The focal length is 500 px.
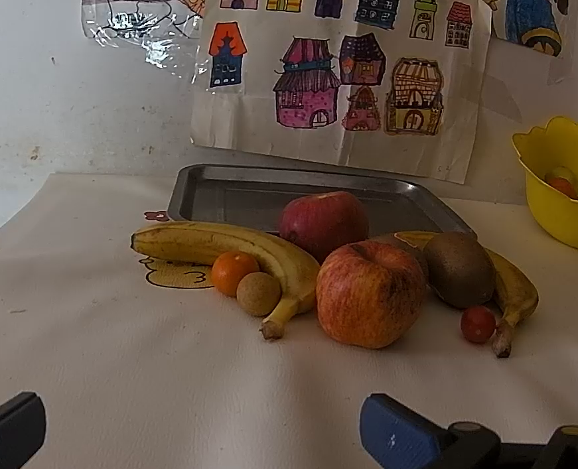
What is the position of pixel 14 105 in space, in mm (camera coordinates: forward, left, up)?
(541, 342, 174)

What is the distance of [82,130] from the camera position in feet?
1.86

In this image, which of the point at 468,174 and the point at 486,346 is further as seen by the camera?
the point at 468,174

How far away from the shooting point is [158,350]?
0.869ft

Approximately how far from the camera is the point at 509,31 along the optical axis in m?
0.60

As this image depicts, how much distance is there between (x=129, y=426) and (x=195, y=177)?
0.41m

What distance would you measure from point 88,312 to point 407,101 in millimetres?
478

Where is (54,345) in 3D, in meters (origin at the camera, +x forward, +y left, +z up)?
(0.252, 0.133, -0.063)

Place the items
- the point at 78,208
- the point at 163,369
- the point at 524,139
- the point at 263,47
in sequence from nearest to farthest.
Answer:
the point at 163,369 → the point at 78,208 → the point at 263,47 → the point at 524,139

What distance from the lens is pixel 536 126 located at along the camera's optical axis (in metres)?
0.65

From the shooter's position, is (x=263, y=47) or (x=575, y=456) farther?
(x=263, y=47)

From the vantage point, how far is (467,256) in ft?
1.13

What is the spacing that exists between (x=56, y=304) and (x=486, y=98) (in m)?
0.59

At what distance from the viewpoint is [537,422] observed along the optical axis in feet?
0.78

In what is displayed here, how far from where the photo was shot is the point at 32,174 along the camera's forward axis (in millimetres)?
574

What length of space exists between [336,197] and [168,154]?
0.962 feet

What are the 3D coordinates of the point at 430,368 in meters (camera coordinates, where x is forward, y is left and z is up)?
(0.280, -0.087, -0.078)

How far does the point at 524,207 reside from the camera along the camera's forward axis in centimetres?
66.1

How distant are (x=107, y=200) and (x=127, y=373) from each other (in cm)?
30.3

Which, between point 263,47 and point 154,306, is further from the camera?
point 263,47

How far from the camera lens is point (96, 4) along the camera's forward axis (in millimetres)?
515

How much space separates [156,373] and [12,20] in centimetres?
51.0

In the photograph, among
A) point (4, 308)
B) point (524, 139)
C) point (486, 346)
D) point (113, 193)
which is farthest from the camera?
point (524, 139)
